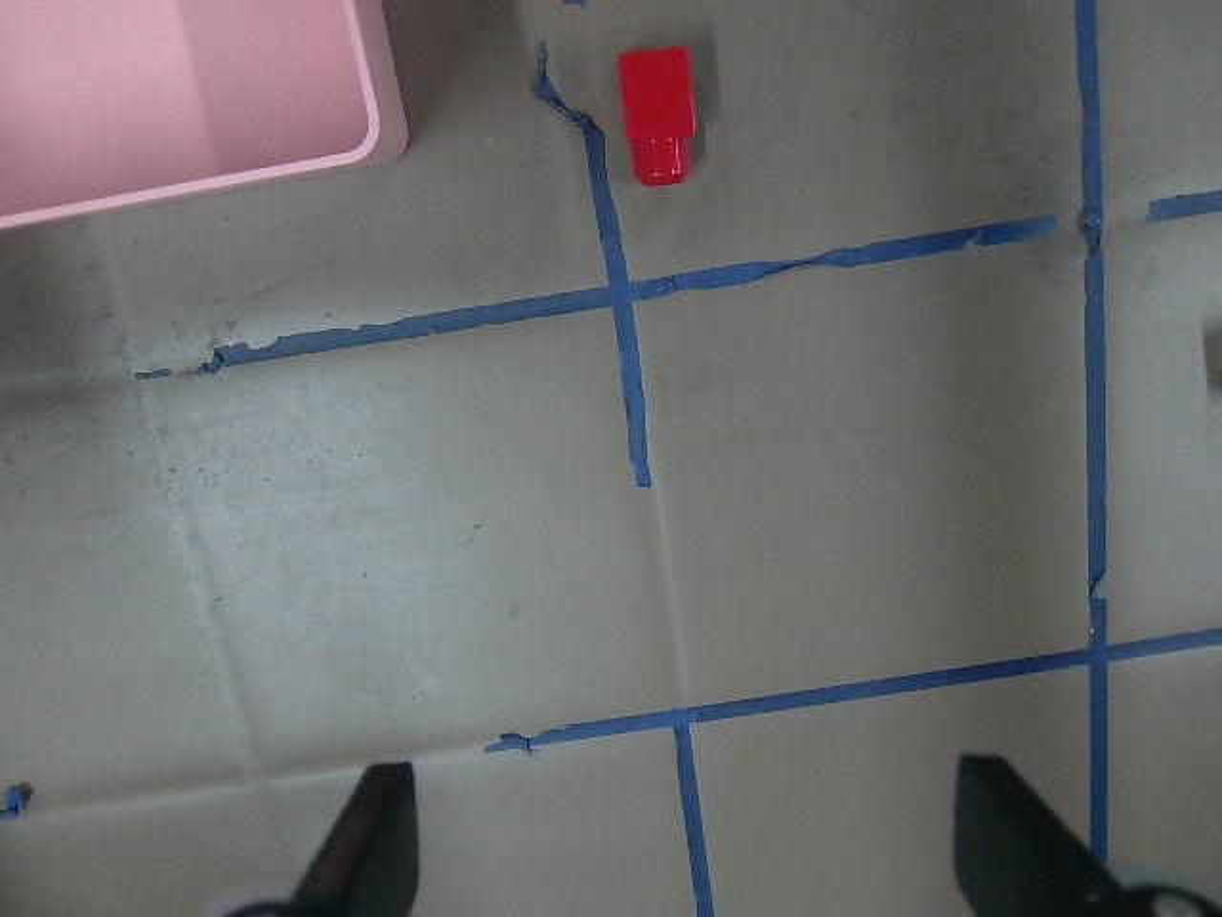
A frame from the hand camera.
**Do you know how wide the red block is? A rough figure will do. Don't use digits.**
three centimetres

